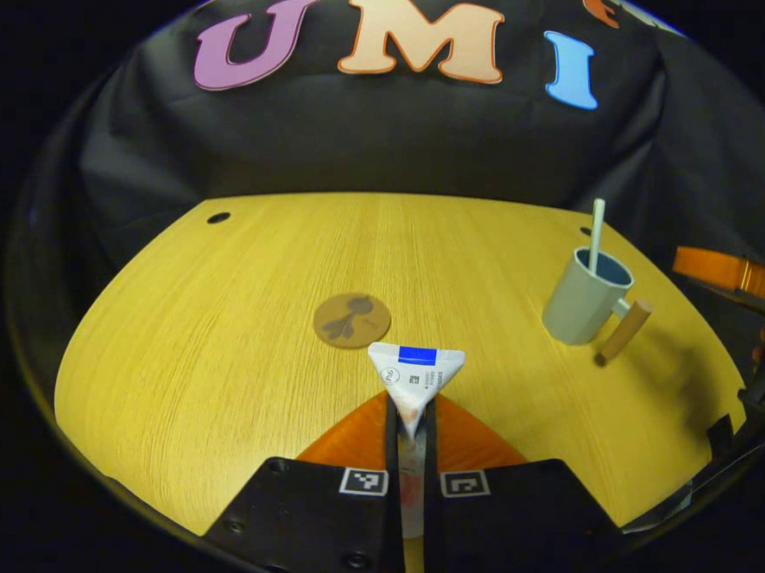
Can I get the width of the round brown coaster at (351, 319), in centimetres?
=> Around 8.2 cm, I'd say.
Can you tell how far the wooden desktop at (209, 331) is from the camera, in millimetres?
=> 243 mm or so.
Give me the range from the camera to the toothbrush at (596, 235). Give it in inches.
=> It's 9.8 in away.
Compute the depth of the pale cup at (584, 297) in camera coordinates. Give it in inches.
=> Maybe 9.4 in.
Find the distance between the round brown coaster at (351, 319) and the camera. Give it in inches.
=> That's 11.2 in.
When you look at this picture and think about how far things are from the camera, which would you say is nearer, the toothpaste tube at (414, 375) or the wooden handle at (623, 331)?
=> The toothpaste tube is the nearer one.
